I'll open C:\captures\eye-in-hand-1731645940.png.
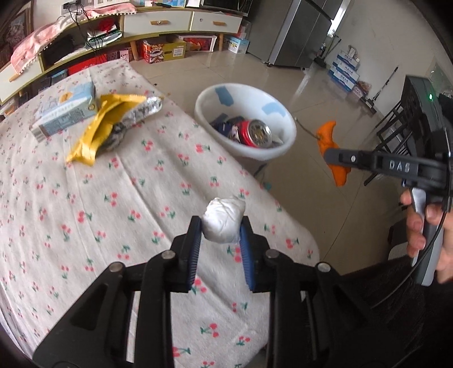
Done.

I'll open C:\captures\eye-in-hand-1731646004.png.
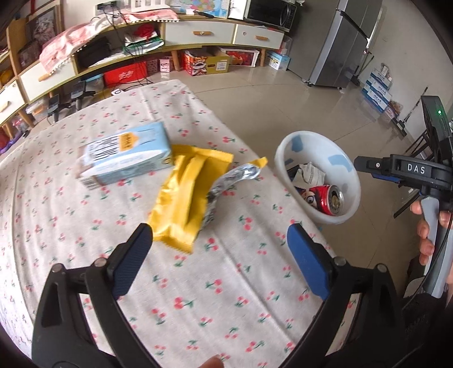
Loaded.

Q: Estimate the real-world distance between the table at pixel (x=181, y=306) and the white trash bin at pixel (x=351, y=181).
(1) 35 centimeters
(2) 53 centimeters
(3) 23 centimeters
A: 1
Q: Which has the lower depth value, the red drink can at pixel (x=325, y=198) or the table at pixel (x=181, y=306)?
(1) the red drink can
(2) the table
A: 2
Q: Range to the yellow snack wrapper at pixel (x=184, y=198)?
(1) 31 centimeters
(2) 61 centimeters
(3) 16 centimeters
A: 3
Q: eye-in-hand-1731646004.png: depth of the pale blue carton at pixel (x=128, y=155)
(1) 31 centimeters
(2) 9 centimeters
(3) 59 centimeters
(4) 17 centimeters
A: 4
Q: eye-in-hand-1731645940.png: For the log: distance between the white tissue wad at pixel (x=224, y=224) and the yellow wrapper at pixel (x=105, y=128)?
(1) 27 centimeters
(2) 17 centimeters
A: 2
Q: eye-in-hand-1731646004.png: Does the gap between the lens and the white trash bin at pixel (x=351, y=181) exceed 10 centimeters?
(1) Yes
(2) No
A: 1
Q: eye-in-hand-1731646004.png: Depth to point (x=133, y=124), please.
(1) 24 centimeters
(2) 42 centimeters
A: 1
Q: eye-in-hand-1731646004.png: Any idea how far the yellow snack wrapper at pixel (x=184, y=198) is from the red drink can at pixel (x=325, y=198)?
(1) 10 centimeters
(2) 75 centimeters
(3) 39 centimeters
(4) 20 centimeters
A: 4
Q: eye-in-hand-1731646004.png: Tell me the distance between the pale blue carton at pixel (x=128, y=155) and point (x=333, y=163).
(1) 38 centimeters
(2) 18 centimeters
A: 1
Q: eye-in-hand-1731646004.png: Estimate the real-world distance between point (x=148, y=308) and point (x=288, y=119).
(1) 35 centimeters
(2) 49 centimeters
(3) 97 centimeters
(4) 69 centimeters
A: 3
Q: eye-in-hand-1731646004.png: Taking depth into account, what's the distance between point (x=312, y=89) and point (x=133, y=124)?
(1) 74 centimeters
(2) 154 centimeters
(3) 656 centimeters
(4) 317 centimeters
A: 2
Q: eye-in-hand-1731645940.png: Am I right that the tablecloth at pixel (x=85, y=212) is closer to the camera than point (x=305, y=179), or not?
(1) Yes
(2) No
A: 1
